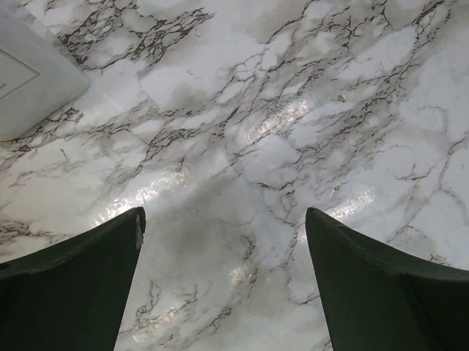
**Question:** Question for the scene: gripper goes 50 mm ahead in its facing direction — is the white bottle still beyond it?
[1] Yes [2] No
**Answer:** 1

**Question:** For the white bottle, what's the left/right correction for the gripper?
[1] 108 mm to the right [2] 108 mm to the left
**Answer:** 2

